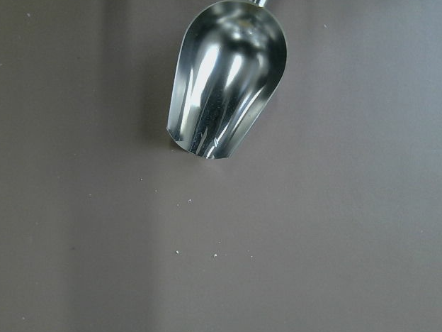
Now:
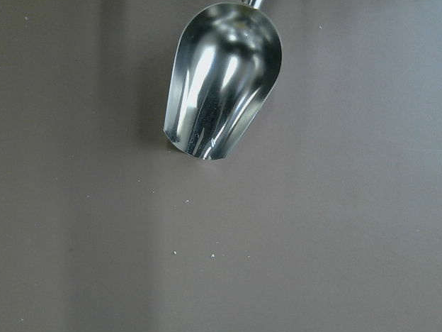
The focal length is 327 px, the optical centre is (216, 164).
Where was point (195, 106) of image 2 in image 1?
[198, 105]
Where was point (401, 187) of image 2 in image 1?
[405, 188]
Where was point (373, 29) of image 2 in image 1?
[378, 28]
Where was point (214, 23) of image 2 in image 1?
[219, 21]
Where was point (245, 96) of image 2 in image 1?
[249, 94]
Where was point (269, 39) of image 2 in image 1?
[274, 37]
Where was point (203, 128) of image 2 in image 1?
[207, 127]
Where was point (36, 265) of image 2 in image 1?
[37, 264]
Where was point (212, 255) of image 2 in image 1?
[215, 255]
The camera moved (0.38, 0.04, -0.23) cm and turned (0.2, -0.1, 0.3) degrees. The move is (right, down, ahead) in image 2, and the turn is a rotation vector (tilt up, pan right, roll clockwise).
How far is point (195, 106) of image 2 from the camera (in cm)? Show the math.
In image 1: (198, 105)
Lens distortion: small
Corrected for the turn = (198, 105) rotated by (-0.2, 0.1, -0.3) degrees = (198, 106)
Shift in x = 198 − 195 = 3 px, too small to triangulate
Depth by eye ≈ 31.4 cm
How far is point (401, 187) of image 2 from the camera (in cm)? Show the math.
In image 1: (405, 188)
Lens distortion: small
Corrected for the turn = (405, 188) rotated by (-0.2, 0.1, -0.3) degrees = (406, 188)
Shift in x = 406 − 401 = 5 px, too small to triangulate
Depth by eye ≈ 34.7 cm
